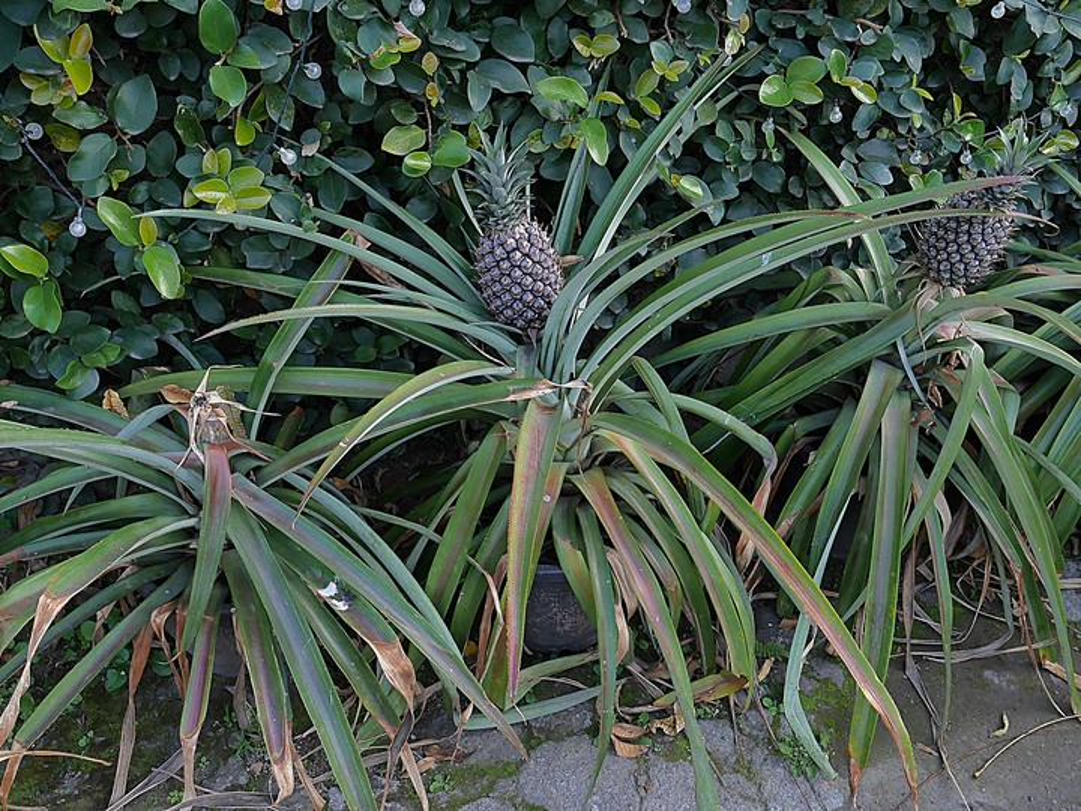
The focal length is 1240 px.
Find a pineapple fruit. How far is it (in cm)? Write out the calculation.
Location: (512, 241)
Opposite edges: (496, 135), (527, 331)
Apparent size = √((527 - 496)² + (331 - 135)²) = 198 px
Physical size ≈ 24.8 cm
Depth = focal length · physical size / apparent size = 1240 · 24.8 / 198 = 155.3 cm
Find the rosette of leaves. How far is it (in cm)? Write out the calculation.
Location: (580, 433)
Opposite edges: (340, 168), (910, 775)
Apparent size = √((910 - 340)² + (775 - 168)²) = 833 px
Physical size ≈ 104.8 cm
Depth = focal length · physical size / apparent size = 1240 · 104.8 / 833 = 156.0 cm
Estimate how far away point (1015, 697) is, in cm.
172.7
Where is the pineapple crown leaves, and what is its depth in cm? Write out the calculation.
Location: (500, 182)
Opposite edges: (500, 126), (502, 227)
Apparent size = √((502 - 500)² + (227 - 126)²) = 101 px
Physical size ≈ 12.7 cm
Depth = focal length · physical size / apparent size = 1240 · 12.7 / 101 = 155.9 cm
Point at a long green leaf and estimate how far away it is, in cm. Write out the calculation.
Location: (882, 566)
Opposite edges: (855, 786), (903, 392)
Apparent size = √((903 - 855)² + (786 - 392)²) = 397 px
Physical size ≈ 50.0 cm
Depth = focal length · physical size / apparent size = 1240 · 50.0 / 397 = 156.2 cm
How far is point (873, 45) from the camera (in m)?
1.836
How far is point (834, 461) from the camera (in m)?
1.712
